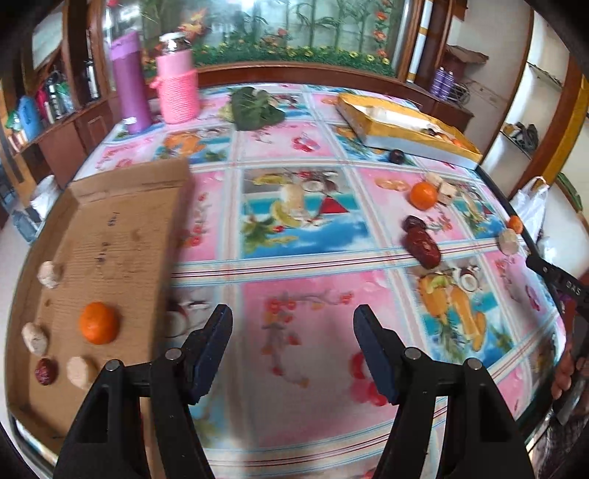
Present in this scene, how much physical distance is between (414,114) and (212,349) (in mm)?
606

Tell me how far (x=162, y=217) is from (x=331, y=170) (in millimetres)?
204

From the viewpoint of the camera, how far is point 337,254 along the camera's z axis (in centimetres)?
19.8

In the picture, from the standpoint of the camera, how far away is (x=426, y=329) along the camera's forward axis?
0.524 feet

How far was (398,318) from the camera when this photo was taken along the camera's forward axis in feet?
0.54

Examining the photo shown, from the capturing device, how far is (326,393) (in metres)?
0.13

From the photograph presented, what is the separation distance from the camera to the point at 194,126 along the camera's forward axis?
336mm

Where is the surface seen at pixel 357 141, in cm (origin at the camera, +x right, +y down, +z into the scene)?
(10.5, -17.5, 33.3)

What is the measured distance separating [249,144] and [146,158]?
16.4 centimetres

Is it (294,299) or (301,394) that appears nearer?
(301,394)

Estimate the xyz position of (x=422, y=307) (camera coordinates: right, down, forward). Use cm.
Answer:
(11.4, 5.3, 17.2)

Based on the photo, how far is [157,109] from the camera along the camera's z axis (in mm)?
390

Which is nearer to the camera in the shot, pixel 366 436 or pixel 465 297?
pixel 366 436

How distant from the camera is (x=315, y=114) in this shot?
38.9cm

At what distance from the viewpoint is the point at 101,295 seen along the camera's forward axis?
0.14m

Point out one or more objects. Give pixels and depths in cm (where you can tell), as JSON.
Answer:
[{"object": "dark plum", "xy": [397, 157], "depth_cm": 29.4}, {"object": "pink jar", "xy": [176, 86], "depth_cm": 28.3}, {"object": "yellow box", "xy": [405, 127]}, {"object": "purple bottle", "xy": [131, 83]}, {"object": "red date", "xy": [45, 371]}, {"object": "flat cardboard tray", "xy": [110, 235], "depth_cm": 18.3}]

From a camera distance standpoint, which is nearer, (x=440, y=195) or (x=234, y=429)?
(x=234, y=429)

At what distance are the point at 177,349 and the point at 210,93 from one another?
0.56 metres
